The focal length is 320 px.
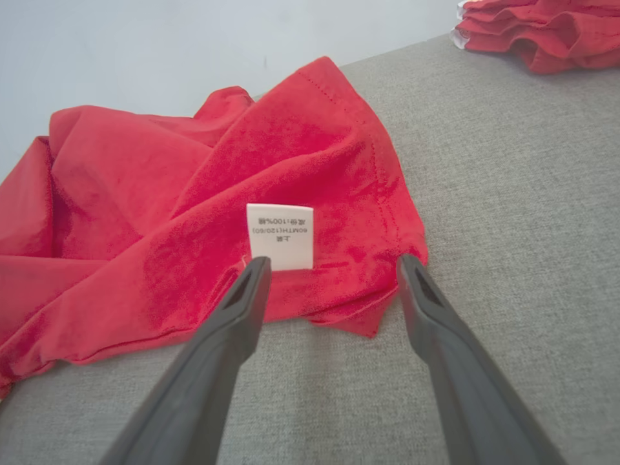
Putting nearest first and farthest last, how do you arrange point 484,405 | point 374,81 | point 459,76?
point 484,405
point 459,76
point 374,81

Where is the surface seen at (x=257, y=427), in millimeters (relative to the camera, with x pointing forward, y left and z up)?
(121, 21, -76)

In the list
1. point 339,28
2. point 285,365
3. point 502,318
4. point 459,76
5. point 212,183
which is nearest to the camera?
point 502,318

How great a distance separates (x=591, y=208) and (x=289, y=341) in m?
0.147

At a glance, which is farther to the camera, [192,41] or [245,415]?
[192,41]

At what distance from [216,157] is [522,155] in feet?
0.531

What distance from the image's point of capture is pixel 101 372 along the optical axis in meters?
0.168

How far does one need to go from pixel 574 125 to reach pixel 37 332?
0.312m

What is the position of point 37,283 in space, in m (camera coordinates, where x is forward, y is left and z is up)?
(0.183, 0.148, -0.028)

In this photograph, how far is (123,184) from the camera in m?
0.201

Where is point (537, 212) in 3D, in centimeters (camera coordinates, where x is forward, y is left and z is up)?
(13.5, -10.4, 1.0)

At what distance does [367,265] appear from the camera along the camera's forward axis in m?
0.132

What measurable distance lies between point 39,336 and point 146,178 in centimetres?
10.1

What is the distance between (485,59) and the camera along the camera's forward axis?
0.829 feet

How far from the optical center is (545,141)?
0.162 m

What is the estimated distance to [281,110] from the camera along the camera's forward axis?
0.171m

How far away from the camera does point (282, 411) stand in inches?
4.79

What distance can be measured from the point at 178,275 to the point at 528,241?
0.523 ft

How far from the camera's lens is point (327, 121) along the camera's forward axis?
0.543ft

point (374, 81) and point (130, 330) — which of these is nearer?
point (130, 330)

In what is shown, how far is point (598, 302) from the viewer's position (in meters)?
0.103

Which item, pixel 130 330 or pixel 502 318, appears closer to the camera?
pixel 502 318

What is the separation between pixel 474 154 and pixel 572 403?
0.132 meters
